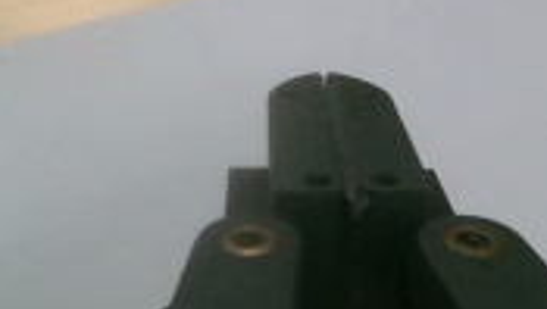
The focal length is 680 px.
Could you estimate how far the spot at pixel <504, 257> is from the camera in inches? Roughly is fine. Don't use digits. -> Three inches.
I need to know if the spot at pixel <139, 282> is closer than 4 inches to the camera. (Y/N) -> N.
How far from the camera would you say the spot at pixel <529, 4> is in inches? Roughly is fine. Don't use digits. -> Thirteen inches.
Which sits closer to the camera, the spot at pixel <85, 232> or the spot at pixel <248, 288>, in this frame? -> The spot at pixel <248, 288>.
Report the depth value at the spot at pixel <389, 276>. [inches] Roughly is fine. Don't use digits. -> Three inches.
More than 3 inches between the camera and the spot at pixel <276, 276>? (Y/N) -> N.
